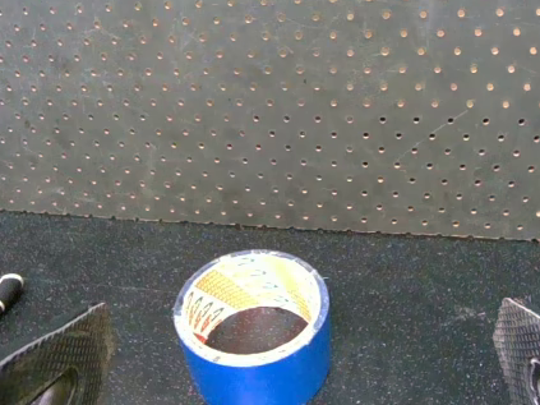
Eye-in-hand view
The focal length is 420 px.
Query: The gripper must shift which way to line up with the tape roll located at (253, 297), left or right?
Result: left
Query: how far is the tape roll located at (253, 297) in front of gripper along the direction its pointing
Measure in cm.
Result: 14.9
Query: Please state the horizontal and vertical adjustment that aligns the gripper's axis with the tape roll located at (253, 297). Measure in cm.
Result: 3.9 left, 14.2 down
